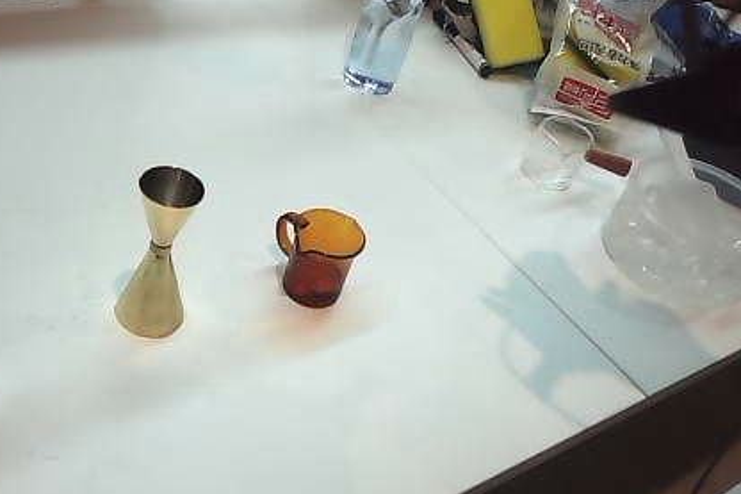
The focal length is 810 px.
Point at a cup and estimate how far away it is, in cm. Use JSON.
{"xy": [319, 239], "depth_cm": 64.8}
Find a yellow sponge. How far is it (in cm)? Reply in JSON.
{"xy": [503, 4], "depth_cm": 101.7}
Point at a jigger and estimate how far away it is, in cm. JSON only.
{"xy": [150, 307], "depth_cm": 59.3}
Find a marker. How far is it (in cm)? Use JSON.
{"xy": [447, 25], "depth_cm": 107.8}
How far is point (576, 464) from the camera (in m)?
1.477
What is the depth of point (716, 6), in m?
1.430
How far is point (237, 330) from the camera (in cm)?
62.8
